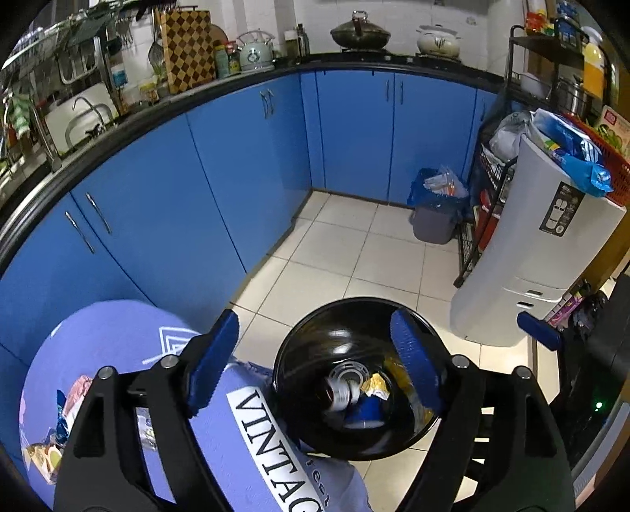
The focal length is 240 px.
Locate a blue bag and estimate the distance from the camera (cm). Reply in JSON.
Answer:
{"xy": [446, 200], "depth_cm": 88.9}

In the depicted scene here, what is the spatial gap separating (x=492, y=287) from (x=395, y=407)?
0.468 meters

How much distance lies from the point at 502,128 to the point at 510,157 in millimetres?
138

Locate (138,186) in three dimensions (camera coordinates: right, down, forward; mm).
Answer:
(-417, -160, 451)

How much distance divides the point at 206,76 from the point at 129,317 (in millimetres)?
1173

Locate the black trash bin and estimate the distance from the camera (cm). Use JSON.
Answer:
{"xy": [299, 355], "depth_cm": 33.4}

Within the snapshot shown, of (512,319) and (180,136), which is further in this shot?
(512,319)

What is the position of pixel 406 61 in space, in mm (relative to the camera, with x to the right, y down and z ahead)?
(440, -906, 816)

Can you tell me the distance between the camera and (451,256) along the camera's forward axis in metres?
1.029

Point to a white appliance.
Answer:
(532,256)

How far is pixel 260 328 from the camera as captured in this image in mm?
876

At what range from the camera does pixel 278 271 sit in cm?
106.4

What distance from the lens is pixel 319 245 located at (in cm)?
116.0

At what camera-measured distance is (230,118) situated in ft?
2.148

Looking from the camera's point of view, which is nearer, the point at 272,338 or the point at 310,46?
the point at 272,338

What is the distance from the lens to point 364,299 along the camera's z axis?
32.6 centimetres

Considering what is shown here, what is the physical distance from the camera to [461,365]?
0.219 ft

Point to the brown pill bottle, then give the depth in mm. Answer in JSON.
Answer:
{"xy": [335, 394], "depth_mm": 416}

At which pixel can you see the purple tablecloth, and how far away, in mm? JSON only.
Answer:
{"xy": [118, 339], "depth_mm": 229}

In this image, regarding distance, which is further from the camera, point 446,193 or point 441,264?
point 441,264

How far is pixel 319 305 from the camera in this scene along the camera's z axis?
93.3cm

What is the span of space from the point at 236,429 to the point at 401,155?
120.7cm
